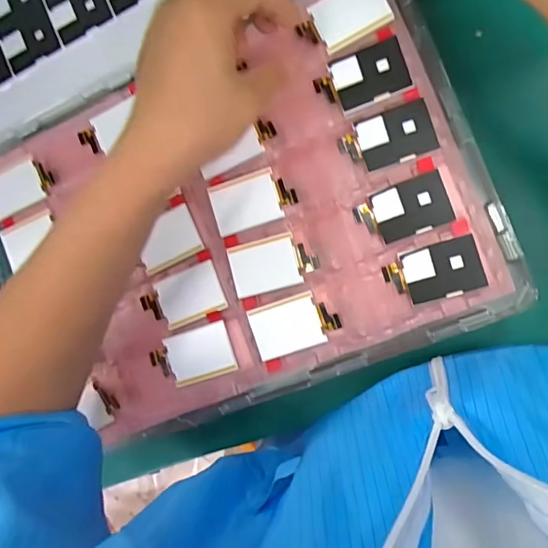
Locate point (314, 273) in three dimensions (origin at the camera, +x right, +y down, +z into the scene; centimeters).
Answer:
(2.7, 0.0, 31.0)

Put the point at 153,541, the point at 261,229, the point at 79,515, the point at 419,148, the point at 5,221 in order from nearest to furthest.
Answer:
the point at 153,541 < the point at 79,515 < the point at 419,148 < the point at 261,229 < the point at 5,221

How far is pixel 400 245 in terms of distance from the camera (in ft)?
0.981

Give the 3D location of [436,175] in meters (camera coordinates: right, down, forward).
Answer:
(0.102, -0.062, 0.290)

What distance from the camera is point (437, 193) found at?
290 millimetres

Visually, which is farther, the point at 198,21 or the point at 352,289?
the point at 352,289

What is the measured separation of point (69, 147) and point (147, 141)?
14.1 cm

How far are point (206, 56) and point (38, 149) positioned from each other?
0.192 m

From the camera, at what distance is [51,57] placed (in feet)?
1.161

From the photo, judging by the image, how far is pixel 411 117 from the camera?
0.292 metres

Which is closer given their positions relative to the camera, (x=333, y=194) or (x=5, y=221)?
(x=333, y=194)

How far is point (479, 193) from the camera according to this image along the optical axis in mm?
302

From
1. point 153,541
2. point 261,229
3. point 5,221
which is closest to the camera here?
point 153,541

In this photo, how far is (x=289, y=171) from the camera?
313mm

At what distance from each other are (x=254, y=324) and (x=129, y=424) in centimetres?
11.6

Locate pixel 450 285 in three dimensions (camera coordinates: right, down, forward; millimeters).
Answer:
(110, 7, 290)

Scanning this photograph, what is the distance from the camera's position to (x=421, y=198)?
292 mm

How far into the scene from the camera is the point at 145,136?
226 mm

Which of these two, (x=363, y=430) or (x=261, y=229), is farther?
(x=261, y=229)

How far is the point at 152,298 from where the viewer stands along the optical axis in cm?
33.1

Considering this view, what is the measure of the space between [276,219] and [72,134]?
0.524 feet

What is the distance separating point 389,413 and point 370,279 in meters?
0.082

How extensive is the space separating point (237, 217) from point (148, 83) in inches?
4.63
